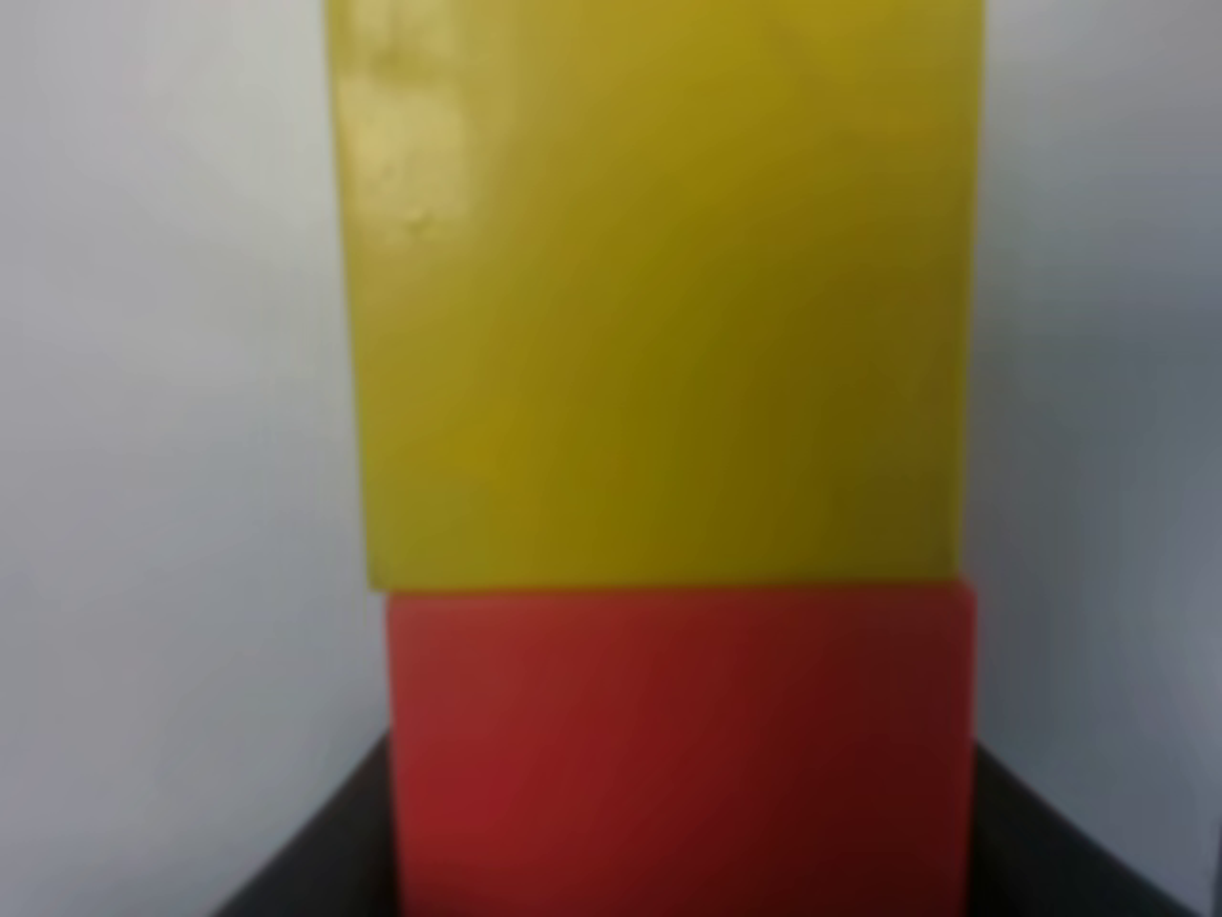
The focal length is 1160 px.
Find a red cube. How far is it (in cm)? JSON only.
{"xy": [678, 746], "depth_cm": 8.7}
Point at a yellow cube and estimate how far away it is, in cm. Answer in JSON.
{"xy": [657, 289], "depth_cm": 8.1}
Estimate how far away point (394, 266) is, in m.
0.081
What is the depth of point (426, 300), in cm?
8.1
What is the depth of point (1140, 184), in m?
0.113
